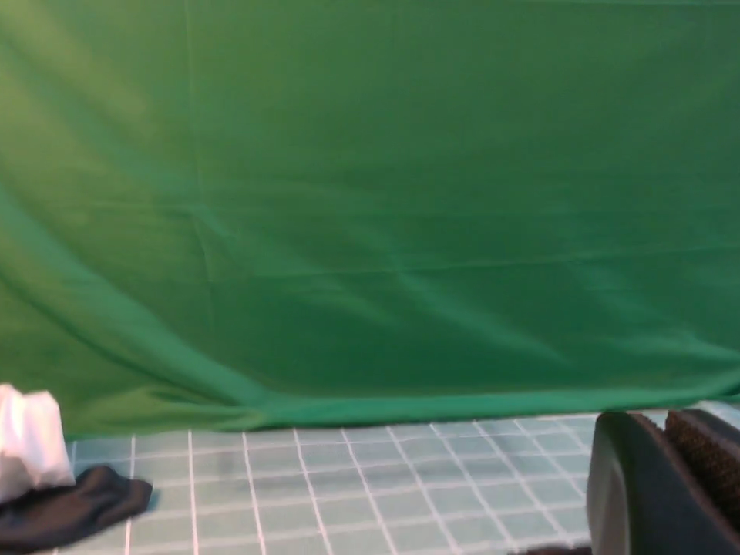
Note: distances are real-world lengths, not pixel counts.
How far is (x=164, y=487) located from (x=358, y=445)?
0.578 ft

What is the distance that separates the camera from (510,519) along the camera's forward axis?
56.7 cm

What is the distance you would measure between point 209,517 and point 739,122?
620 mm

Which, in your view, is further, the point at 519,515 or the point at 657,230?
the point at 657,230

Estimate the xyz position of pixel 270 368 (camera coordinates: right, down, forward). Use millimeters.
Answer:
(-94, 87, 662)

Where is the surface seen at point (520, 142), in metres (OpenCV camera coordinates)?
(0.140, -0.126, 0.644)

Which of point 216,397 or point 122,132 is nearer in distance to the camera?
point 122,132

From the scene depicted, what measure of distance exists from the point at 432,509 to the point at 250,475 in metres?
0.156

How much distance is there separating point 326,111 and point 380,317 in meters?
0.198

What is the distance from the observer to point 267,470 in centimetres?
60.0

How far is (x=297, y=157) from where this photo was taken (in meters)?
0.609

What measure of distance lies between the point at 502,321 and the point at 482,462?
0.144 m

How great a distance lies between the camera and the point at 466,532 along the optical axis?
1.781 ft

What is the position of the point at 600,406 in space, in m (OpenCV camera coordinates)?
(0.254, 0.142, 0.759)

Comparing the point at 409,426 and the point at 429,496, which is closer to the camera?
the point at 429,496

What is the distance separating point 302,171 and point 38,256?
0.753 feet

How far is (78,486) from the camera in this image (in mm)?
515

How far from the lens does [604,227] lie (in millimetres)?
697

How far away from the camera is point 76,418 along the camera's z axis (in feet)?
2.074

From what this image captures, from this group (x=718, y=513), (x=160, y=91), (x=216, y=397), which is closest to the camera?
(x=718, y=513)

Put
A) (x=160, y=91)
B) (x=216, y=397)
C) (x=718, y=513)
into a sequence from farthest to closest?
(x=216, y=397) → (x=160, y=91) → (x=718, y=513)

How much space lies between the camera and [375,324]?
0.669 metres

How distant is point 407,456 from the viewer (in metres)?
0.641
